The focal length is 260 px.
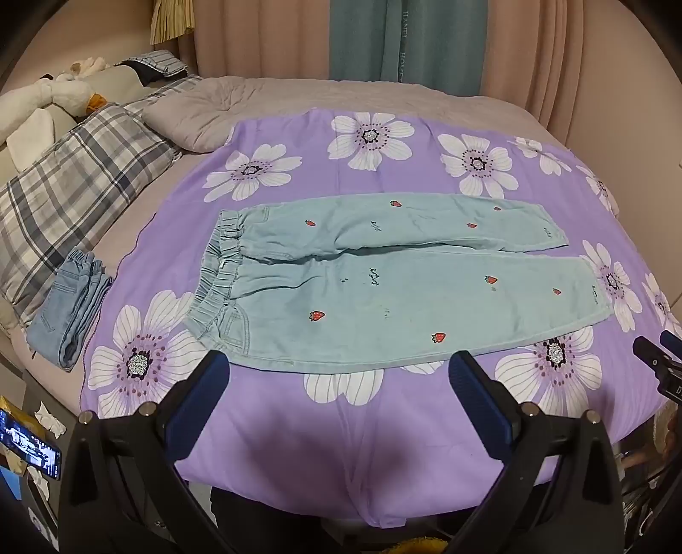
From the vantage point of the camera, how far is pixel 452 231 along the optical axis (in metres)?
0.39

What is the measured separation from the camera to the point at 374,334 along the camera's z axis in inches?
11.63

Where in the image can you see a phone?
(30, 447)

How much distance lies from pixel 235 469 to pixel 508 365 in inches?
12.78

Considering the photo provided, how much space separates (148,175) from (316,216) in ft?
1.80

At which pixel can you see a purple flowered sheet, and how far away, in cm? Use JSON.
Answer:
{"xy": [341, 426], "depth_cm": 22.6}

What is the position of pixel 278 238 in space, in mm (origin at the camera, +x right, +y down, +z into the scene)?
(-99, -62, 393)

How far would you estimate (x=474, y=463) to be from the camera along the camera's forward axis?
188mm

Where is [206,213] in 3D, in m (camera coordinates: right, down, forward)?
(-0.270, -0.129, 0.458)

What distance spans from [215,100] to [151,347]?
896 millimetres

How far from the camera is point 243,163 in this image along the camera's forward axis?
1.924ft

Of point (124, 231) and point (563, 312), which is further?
point (124, 231)

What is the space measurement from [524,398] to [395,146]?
1.915 feet

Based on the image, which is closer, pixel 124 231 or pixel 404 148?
pixel 124 231

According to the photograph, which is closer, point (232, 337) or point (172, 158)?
point (232, 337)

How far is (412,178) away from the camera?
20.38 inches

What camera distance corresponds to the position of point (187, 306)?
0.32m

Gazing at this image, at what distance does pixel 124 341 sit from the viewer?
0.884 feet

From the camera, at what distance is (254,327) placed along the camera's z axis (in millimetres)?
301
